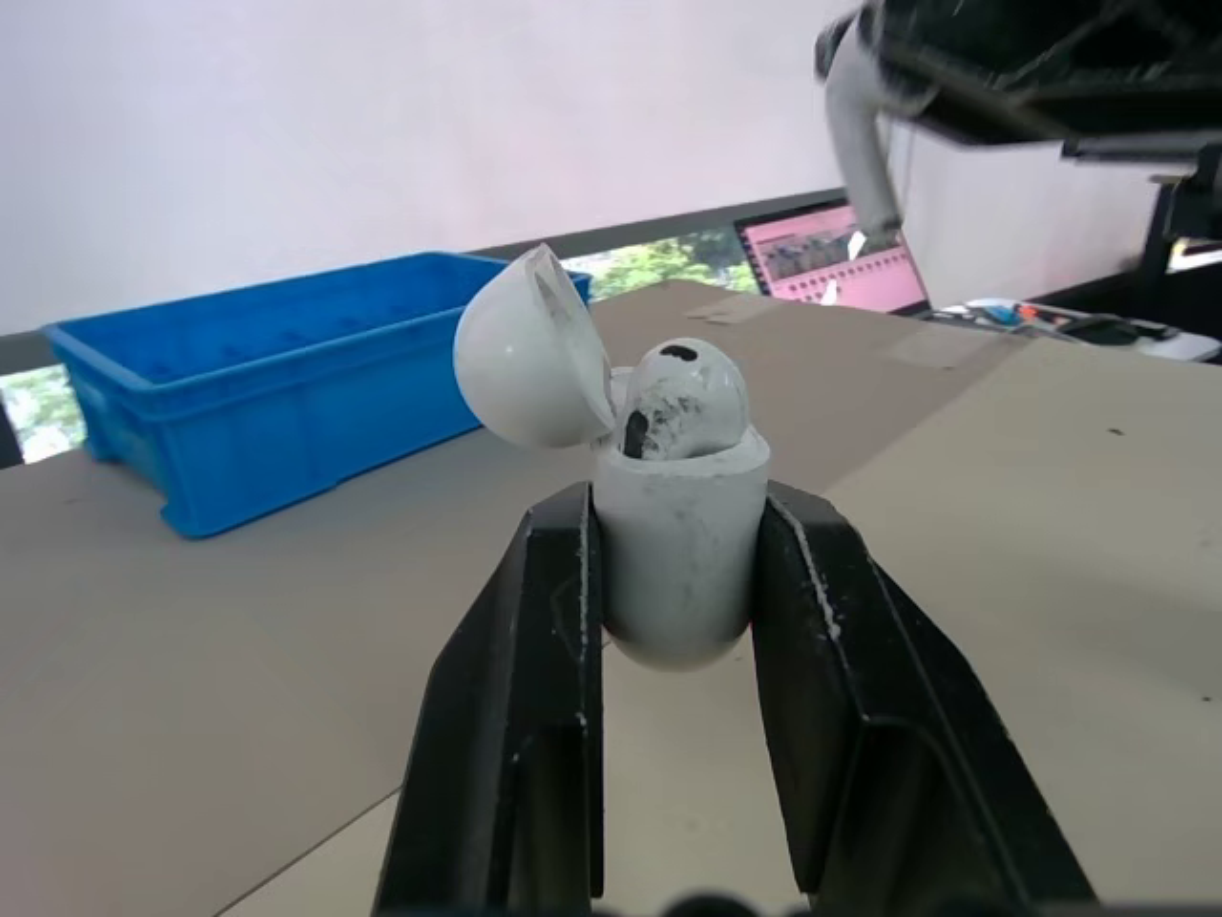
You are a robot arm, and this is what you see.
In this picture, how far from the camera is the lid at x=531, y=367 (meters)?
0.080
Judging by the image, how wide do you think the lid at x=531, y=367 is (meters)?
0.017
